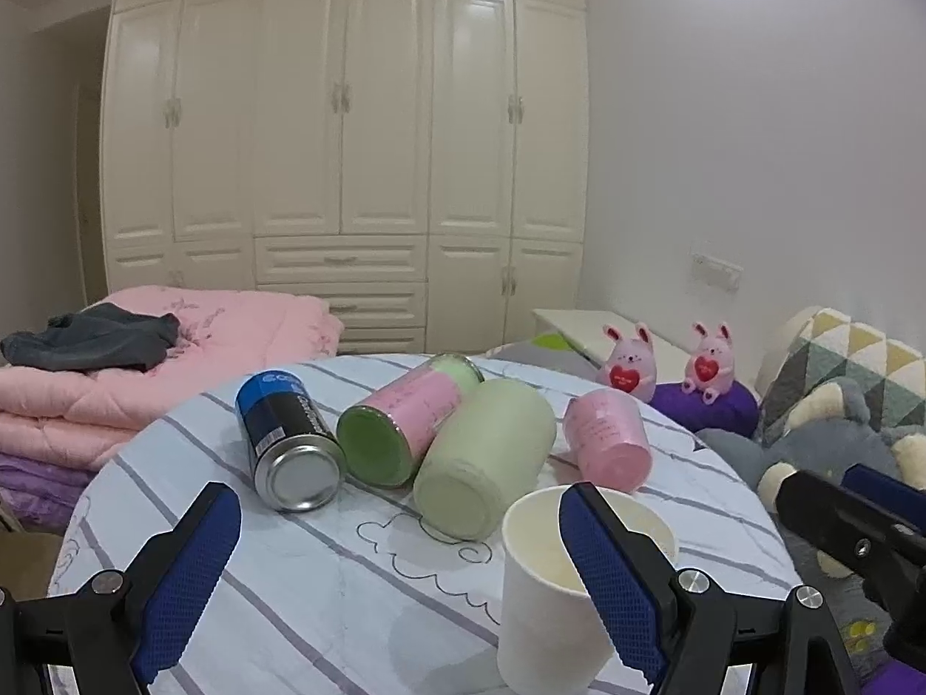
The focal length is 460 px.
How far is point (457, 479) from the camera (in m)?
0.256
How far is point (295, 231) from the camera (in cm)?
196.1
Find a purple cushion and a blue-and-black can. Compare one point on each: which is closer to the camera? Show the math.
Purple cushion: at (733, 412), depth ≈ 74.8 cm
Blue-and-black can: at (297, 462), depth ≈ 28.2 cm
Compare the depths: 28.2 < 74.8
Answer: blue-and-black can
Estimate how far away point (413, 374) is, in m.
0.367
